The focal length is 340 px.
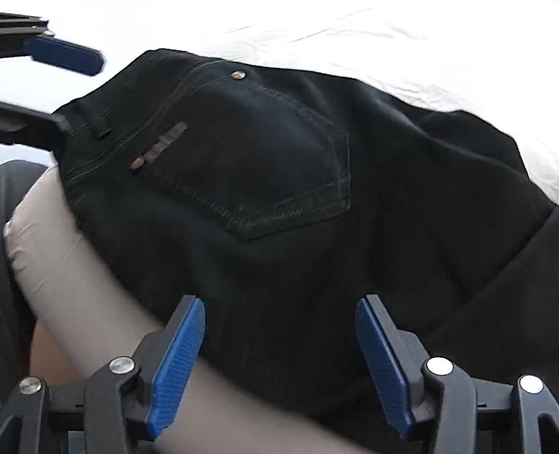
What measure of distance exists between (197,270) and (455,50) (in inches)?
17.88

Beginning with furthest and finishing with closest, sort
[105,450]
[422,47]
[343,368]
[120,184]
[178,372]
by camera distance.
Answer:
[422,47], [120,184], [343,368], [178,372], [105,450]

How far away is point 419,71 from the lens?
33.7cm

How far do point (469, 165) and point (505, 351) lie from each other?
109 millimetres

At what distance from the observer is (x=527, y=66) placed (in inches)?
14.81

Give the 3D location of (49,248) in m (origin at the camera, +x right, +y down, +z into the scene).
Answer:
(-0.179, 0.018, 0.217)

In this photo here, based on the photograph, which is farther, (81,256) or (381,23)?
(381,23)

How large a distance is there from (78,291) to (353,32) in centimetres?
44.6

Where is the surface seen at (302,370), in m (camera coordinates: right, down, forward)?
(0.012, 0.074, 0.162)

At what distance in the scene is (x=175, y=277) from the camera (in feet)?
0.604

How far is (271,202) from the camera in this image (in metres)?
0.196

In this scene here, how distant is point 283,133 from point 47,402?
195 millimetres

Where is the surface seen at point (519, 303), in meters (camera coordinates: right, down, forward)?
(0.126, 0.041, 0.140)

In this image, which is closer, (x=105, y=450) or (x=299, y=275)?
(x=105, y=450)

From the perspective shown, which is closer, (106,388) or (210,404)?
(106,388)

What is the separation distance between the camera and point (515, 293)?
0.143 meters

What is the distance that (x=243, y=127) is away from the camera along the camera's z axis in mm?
216

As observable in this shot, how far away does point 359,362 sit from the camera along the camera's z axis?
159mm

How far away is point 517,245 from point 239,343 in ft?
0.533

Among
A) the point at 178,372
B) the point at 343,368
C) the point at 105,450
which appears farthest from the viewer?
the point at 343,368

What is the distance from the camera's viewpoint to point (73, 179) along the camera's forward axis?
0.229 metres

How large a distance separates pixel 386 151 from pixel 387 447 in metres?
0.174

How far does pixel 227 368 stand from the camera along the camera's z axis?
16.8cm
